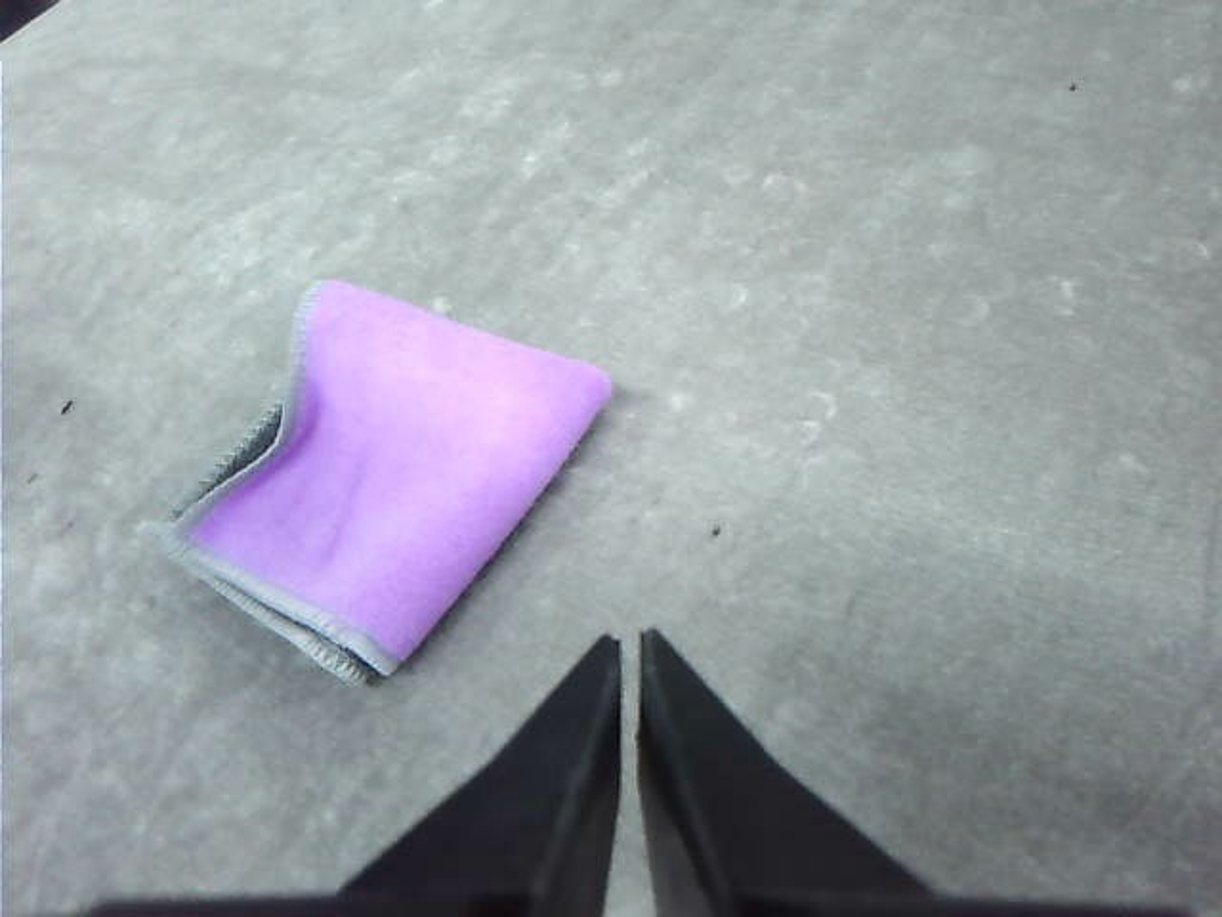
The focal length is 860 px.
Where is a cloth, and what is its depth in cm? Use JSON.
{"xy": [422, 428], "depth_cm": 30.9}
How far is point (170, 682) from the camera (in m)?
0.290
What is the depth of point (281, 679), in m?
0.280
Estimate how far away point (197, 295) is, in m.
0.422
